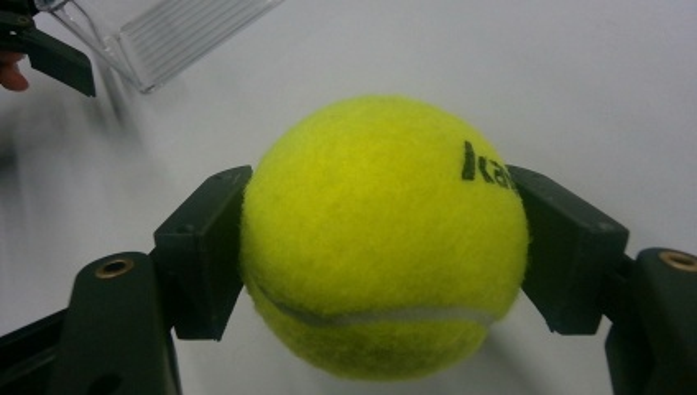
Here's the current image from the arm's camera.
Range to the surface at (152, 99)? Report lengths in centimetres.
I'd say 25.6 centimetres.
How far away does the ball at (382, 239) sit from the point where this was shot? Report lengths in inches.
2.4 inches or so.
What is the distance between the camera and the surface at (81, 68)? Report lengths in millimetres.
I'd estimate 205 millimetres.
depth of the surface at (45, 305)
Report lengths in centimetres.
Around 20.1 centimetres.
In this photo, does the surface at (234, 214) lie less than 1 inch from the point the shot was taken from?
no
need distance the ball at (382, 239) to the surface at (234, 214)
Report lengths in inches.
My estimate is 1.6 inches.
